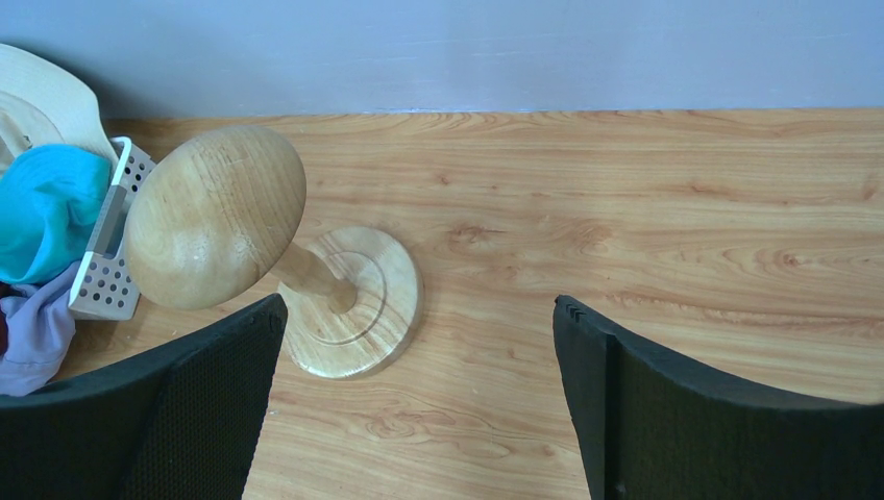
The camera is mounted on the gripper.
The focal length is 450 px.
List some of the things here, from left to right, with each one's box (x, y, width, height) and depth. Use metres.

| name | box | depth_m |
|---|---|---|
| purple cloth | [0, 261, 79, 135] | 0.437 |
| cream hat | [0, 44, 118, 132] | 0.536 |
| white plastic basket | [69, 136, 86, 185] | 0.483 |
| wooden hat stand | [124, 126, 298, 253] | 0.242 |

